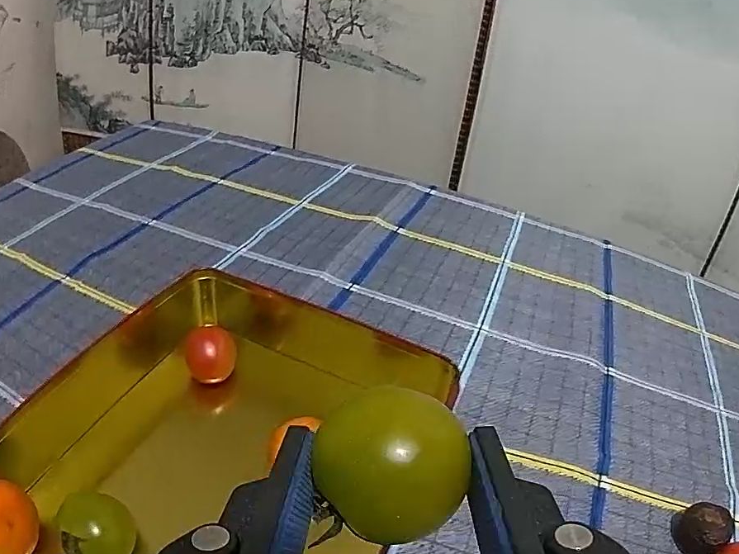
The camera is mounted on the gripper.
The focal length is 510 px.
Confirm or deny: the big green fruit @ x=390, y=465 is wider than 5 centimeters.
nope
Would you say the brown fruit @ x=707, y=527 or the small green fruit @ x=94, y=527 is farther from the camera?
the brown fruit
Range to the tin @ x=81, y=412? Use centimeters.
23.4 centimeters
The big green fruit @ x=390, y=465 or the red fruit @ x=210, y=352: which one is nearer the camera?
the big green fruit
